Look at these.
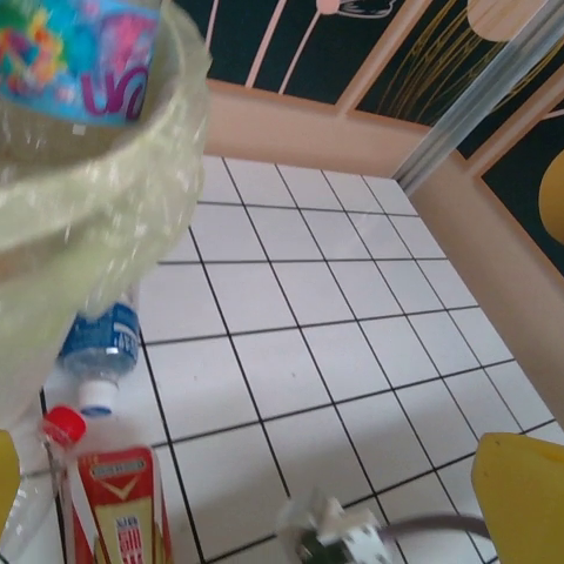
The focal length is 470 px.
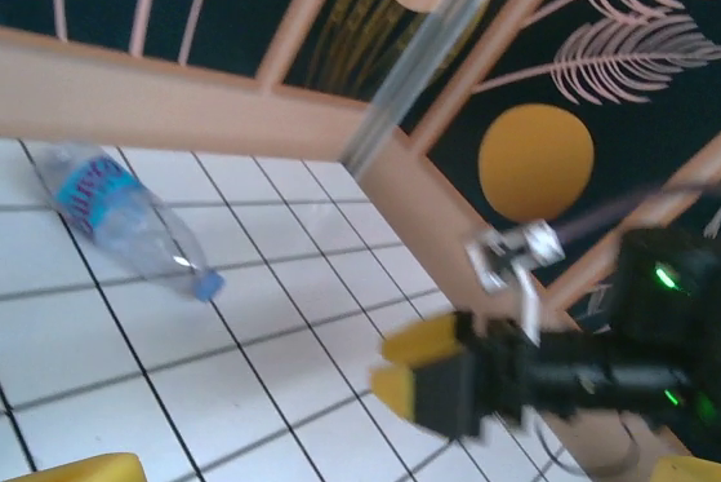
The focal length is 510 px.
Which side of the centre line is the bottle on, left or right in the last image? Left.
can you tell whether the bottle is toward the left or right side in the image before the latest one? Left.
